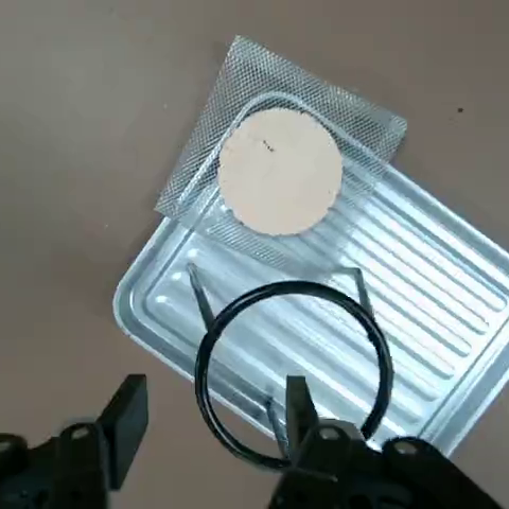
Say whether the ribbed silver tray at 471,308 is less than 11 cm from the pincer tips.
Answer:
No
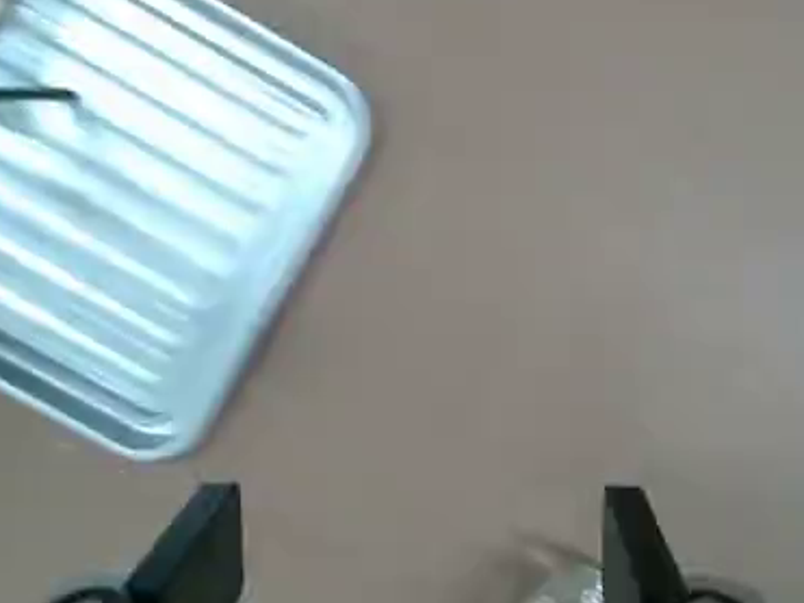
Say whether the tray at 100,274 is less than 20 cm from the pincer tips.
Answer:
No
